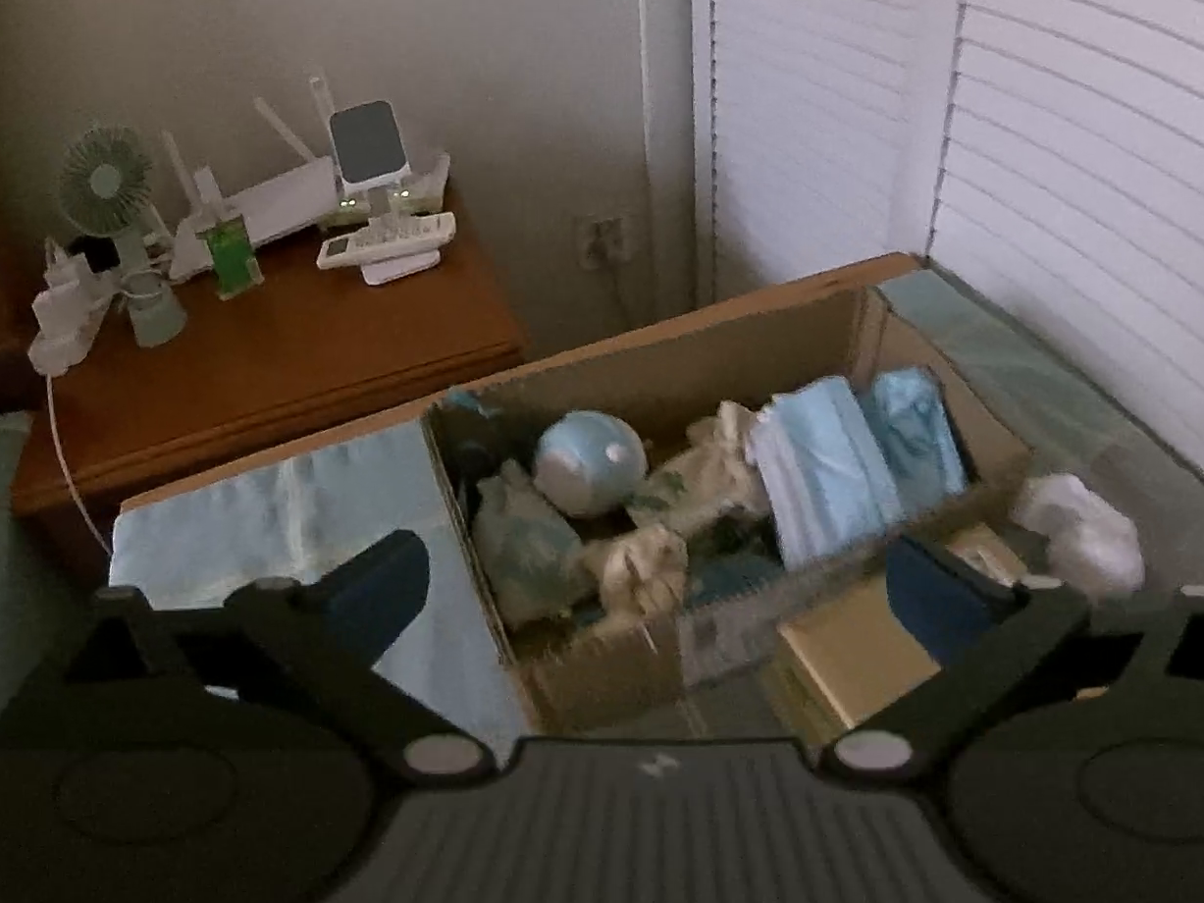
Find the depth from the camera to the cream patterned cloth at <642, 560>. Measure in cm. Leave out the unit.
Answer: 25.4
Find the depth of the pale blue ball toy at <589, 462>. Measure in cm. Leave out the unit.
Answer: 29.9
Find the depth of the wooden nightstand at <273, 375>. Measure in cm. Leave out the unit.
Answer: 52.7
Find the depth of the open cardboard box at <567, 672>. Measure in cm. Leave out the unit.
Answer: 21.8
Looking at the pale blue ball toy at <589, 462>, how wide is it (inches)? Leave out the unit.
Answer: 1.9
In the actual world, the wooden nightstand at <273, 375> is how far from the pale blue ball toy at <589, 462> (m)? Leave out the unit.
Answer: 0.362
